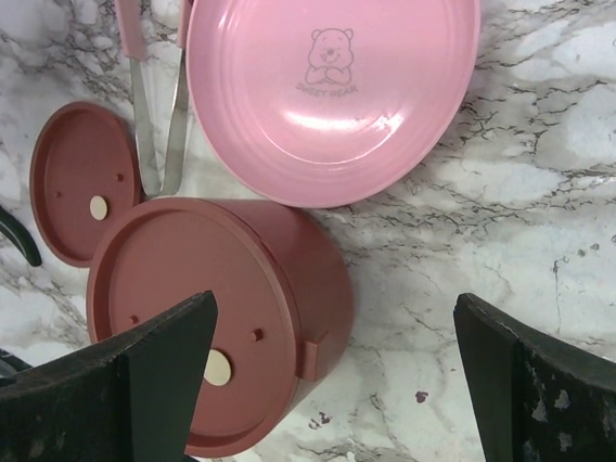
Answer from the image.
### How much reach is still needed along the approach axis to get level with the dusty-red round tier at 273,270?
about 1.7in

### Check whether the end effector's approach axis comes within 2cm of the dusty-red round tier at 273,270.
no

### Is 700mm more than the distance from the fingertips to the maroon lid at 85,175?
yes

